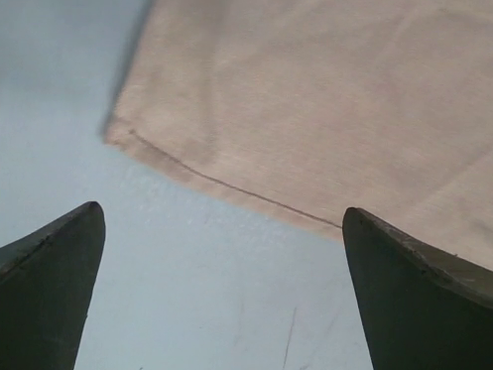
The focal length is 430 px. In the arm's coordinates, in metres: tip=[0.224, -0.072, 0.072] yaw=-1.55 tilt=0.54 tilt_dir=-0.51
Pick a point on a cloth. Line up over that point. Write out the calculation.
Cloth: at (388, 70)
Spot straight below the gripper: (182, 151)
Offset right in the picture ≈ 0.110 m
Offset up in the picture ≈ 0.032 m
Picture right, in the arm's axes = (cos(yaw), sin(yaw)) = (cos(-1.55), sin(-1.55)) = (0.021, -1.000)
Picture up, in the arm's axes = (-sin(yaw), cos(yaw)) = (1.000, 0.021)
Move = offset right × picture right + offset up × picture up = 0.110 × (0.021, -1.000) + 0.032 × (1.000, 0.021) = (0.034, -0.109) m
Target = tip + move = (0.224, -0.072) + (0.034, -0.109) = (0.258, -0.181) m
Distance to move = √(0.034² + (-0.109)²) = 0.114 m
Already lined up (within 0.02 m)? 0.114 ≥ 0.02, so no
